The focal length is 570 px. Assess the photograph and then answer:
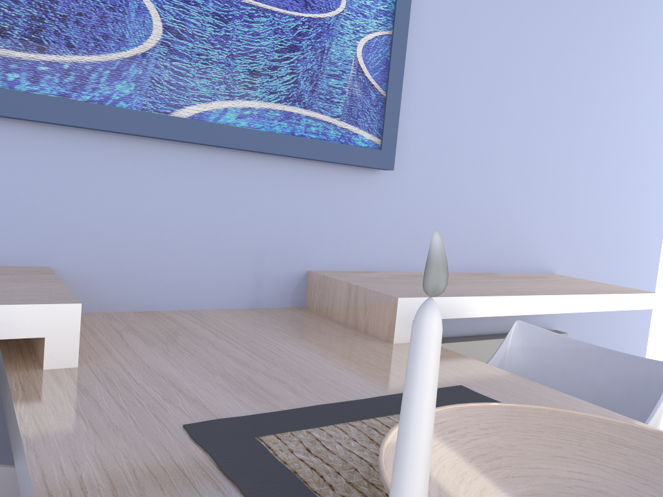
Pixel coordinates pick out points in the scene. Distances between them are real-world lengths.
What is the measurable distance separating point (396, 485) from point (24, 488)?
24.2 inches

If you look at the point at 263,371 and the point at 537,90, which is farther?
the point at 537,90

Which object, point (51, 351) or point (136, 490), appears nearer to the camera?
point (136, 490)

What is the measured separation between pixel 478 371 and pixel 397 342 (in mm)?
253

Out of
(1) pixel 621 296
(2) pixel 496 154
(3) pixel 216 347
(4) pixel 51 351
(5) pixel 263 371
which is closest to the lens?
(4) pixel 51 351

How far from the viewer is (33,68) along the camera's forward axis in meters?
1.32

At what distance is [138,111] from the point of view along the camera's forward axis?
1.46 metres

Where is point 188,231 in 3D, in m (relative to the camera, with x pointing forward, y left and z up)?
(1.64, 0.41, 0.05)

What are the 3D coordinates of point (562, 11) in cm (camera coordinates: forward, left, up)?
(239, -97, 99)

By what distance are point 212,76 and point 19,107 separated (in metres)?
0.48

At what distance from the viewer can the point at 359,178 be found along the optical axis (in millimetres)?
1938

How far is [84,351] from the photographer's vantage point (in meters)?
1.18

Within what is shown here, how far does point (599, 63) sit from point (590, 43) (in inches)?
4.2

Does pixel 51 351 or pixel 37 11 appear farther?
pixel 37 11

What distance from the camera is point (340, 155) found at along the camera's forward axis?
1799 millimetres

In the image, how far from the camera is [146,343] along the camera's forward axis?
128 centimetres

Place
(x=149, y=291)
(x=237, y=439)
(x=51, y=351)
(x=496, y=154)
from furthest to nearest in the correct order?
1. (x=496, y=154)
2. (x=149, y=291)
3. (x=51, y=351)
4. (x=237, y=439)

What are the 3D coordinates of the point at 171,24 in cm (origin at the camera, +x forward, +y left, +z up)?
(148, 41, 58)

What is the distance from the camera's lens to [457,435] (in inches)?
30.3

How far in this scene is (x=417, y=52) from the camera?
2006mm

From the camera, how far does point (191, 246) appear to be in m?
1.65

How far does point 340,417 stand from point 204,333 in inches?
22.9

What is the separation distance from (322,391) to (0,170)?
0.94m
